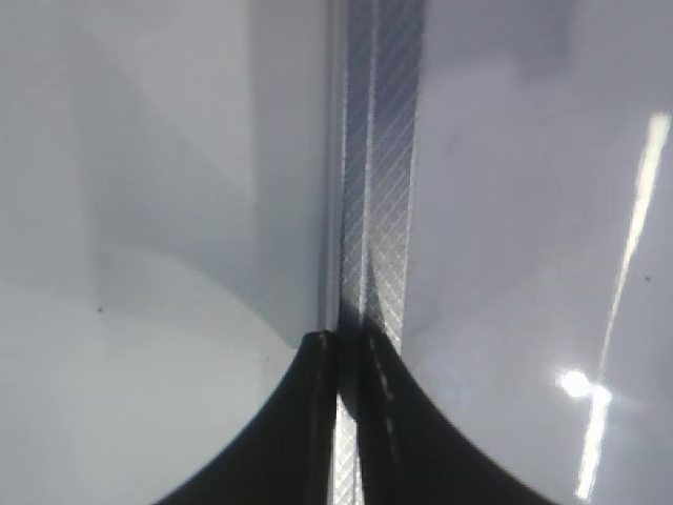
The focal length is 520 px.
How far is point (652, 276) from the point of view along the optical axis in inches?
5.51

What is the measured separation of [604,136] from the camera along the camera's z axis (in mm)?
124

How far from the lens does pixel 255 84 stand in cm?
10.9

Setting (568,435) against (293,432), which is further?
(568,435)

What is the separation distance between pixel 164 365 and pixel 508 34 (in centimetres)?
11.0

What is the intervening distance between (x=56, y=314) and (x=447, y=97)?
10.0cm

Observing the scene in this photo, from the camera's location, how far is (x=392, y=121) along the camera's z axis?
0.113 meters

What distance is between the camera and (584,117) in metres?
0.122

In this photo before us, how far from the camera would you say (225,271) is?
12.2 centimetres

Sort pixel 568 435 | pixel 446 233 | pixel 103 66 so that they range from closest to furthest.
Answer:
1. pixel 103 66
2. pixel 446 233
3. pixel 568 435

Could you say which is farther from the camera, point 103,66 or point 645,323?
point 645,323

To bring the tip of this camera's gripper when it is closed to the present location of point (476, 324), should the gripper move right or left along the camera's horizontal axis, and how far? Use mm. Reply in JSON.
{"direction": "right", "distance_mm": 34}

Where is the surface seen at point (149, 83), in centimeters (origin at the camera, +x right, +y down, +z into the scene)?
(-3.8, -3.0, 10.5)

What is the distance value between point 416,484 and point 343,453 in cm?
7.9

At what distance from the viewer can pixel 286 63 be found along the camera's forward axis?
109 millimetres

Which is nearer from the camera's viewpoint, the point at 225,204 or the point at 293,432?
the point at 293,432

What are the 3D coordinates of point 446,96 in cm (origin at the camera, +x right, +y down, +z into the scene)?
(2.4, -3.0, 11.4)

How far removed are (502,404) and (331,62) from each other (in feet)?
0.336

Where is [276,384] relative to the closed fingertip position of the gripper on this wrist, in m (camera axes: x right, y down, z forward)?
(-0.019, 0.004, 0.015)

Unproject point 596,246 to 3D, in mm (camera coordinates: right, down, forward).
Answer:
(67, 3, 134)

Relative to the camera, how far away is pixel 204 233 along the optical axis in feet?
0.385

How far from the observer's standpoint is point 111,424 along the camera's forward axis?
0.129m

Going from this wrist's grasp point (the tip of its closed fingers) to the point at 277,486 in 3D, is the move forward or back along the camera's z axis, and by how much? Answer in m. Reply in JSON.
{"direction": "back", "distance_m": 0.056}

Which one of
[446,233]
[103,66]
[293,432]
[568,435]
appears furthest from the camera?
[568,435]

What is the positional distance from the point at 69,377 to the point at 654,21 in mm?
157

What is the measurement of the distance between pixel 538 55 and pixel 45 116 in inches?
4.09

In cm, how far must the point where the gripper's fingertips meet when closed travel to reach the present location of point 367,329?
1.4
